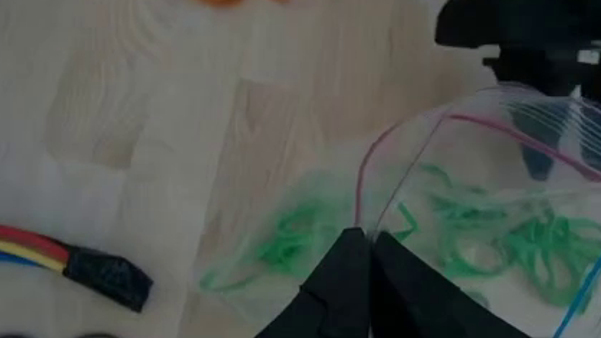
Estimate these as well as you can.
Estimate the camera's range to the spot at pixel <173, 64>. (in cm) Answer in a sentence.
The spot at pixel <173, 64> is at a depth of 26 cm.
Measured from the camera, is the spot at pixel <453, 265> farther than the spot at pixel <552, 17>? Answer yes or no.
yes
Camera distance of the spot at pixel <12, 262>, in cm? Answer in a sentence.
Looking through the camera, the spot at pixel <12, 262> is about 21 cm away.
